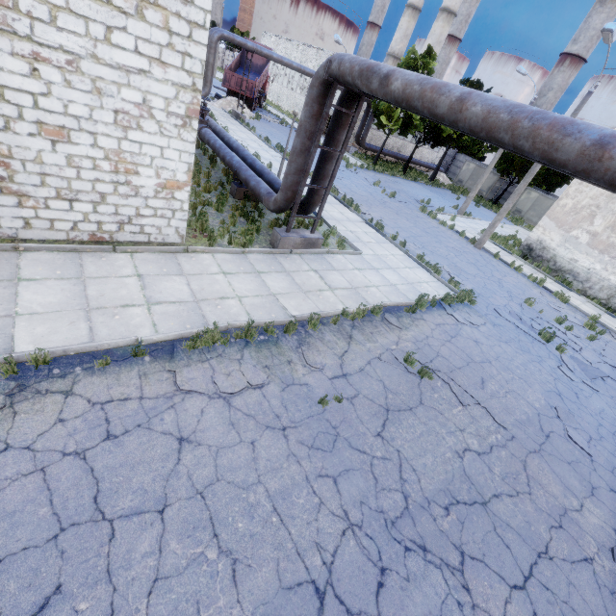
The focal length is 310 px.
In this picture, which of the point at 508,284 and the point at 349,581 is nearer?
the point at 349,581

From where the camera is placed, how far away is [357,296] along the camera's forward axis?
375 inches

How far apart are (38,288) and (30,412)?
2.74 metres

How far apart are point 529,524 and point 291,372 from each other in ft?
16.2

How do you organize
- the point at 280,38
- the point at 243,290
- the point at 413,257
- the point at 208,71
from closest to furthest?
the point at 243,290 < the point at 413,257 < the point at 208,71 < the point at 280,38

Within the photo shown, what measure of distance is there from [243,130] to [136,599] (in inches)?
1057

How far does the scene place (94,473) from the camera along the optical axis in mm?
3854

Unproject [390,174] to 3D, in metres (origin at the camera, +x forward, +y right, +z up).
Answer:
(30.70, 8.20, 13.29)

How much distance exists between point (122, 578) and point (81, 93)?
7.53 meters

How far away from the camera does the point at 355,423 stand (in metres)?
5.77

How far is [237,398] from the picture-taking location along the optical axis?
5.34m

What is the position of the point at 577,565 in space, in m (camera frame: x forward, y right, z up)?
(5.05, 4.41, -4.22)

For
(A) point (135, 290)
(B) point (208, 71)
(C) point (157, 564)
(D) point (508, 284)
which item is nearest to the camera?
(C) point (157, 564)

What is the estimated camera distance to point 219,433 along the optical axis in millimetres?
4770

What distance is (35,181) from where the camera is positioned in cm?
612

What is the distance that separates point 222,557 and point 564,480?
22.9 feet

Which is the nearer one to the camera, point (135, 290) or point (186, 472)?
point (186, 472)

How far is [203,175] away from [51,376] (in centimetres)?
1101

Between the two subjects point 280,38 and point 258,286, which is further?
point 280,38

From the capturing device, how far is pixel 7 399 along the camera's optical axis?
4.16 metres

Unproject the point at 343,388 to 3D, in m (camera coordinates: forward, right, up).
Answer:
(6.36, 0.73, -1.66)

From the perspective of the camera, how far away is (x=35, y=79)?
525 centimetres

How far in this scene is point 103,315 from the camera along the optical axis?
19.0 ft
